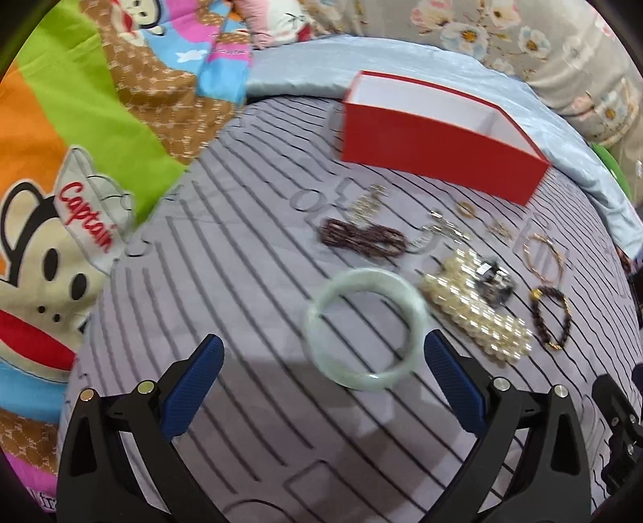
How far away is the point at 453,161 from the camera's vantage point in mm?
204

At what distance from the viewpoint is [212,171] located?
0.752 feet

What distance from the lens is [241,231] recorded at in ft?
0.604

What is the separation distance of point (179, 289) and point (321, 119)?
0.277 m

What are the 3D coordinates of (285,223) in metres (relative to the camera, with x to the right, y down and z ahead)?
(-0.028, -0.029, 0.189)

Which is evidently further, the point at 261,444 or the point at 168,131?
the point at 168,131

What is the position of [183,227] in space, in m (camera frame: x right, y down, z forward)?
(-0.118, -0.029, 0.186)

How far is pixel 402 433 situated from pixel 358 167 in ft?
0.747

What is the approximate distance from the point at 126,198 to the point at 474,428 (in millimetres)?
321

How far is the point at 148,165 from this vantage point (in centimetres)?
24.0

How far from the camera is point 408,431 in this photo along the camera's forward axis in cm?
10.9

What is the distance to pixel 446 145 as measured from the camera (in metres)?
0.193

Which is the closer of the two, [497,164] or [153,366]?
[153,366]

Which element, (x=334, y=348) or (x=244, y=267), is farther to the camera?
(x=244, y=267)

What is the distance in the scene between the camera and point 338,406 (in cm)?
11.9

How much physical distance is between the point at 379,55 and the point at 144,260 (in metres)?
0.771

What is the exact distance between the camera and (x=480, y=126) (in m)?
0.299
